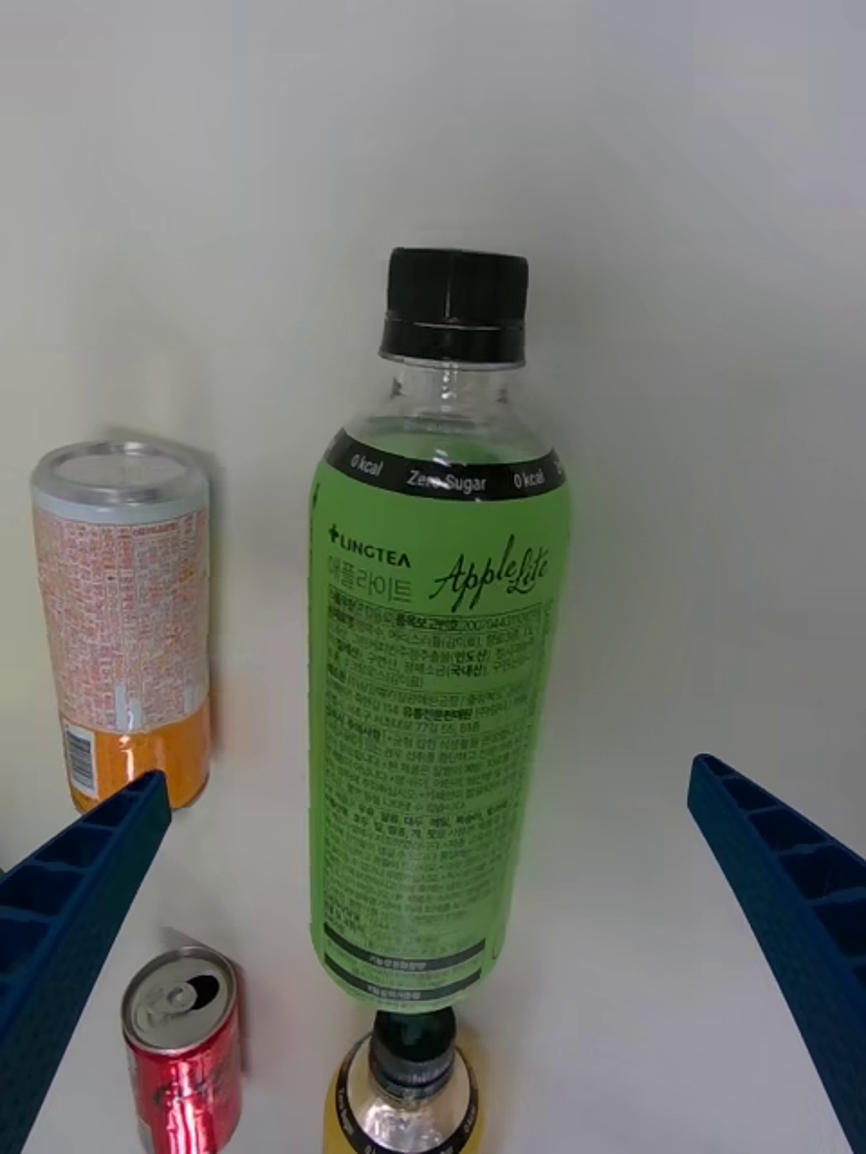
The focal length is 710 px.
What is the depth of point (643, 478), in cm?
18.2
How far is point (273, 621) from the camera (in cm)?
25.6
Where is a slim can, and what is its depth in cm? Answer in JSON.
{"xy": [123, 622], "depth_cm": 22.1}
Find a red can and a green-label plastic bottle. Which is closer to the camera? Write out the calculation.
Red can: at (181, 1046), depth ≈ 31.7 cm
Green-label plastic bottle: at (439, 704), depth ≈ 16.0 cm
Compare the depths: 16.0 < 31.7
Answer: green-label plastic bottle
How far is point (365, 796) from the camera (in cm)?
17.5
